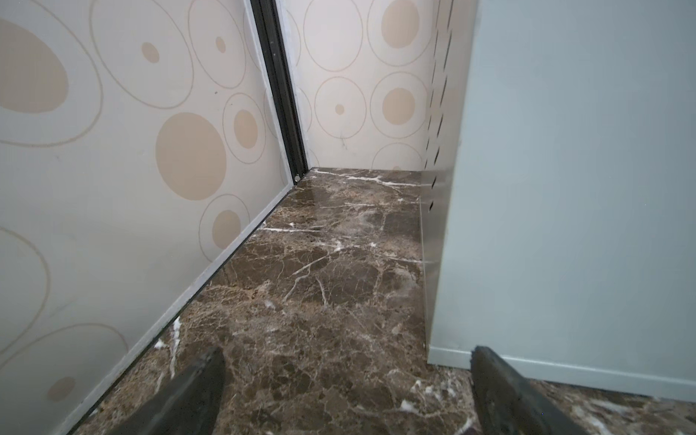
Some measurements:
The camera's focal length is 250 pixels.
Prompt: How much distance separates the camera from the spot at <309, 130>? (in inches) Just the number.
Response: 20.4

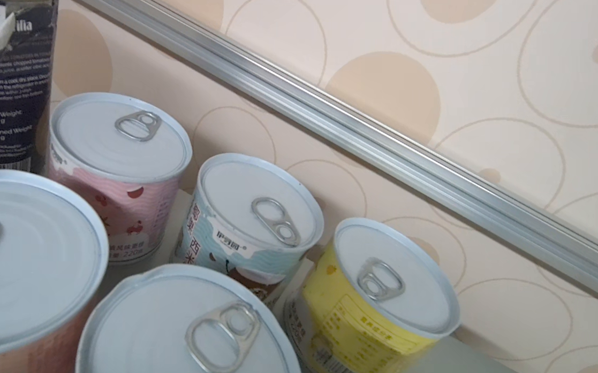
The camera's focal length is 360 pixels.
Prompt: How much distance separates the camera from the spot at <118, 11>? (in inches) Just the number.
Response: 13.1

